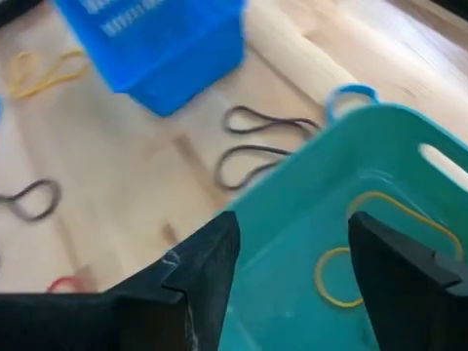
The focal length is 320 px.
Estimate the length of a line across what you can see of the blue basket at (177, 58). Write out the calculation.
Actual span ≈ 11.3 cm
Edges: (92, 58), (242, 58)
Span in the image = 242 - 92 = 150 px
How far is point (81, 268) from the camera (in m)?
0.22
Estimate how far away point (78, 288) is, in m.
0.22
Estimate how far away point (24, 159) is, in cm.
28.1
